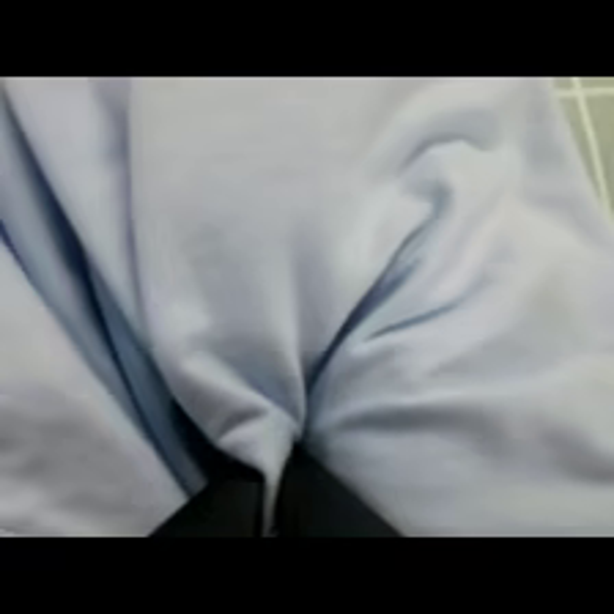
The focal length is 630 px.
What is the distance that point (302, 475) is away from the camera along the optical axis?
0.574 feet

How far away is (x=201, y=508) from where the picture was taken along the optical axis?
0.483 feet
